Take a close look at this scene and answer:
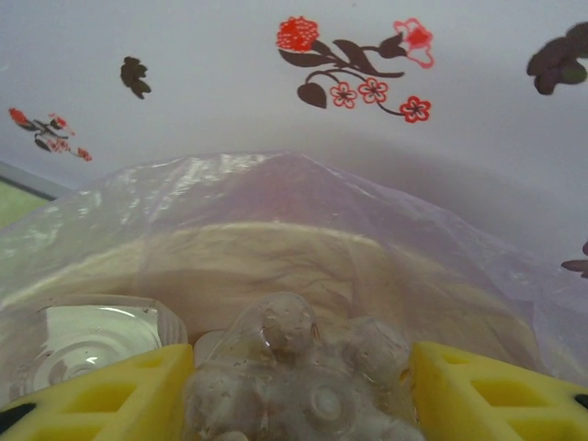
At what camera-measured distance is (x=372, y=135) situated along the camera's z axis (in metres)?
0.28

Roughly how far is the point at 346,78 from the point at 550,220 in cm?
19.3

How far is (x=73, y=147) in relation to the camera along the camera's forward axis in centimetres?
45.2

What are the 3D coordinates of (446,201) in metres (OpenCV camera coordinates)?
(0.126, -0.016, 0.300)

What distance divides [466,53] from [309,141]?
5.36 inches

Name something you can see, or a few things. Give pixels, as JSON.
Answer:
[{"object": "bag-lined bin wall", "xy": [303, 249]}]

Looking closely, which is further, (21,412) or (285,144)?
(285,144)

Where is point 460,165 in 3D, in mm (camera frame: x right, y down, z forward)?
(126, -42, 273)

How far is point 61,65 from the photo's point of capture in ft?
1.17

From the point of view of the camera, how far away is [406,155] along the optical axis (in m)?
0.28

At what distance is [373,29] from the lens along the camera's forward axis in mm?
227

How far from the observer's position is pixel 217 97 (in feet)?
1.02

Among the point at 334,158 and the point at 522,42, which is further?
the point at 334,158

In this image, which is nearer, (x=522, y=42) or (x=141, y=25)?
(x=522, y=42)

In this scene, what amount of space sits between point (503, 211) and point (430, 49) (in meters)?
0.15

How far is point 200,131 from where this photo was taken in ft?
1.15

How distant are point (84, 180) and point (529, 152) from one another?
20.71 inches

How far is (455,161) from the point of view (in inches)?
10.68
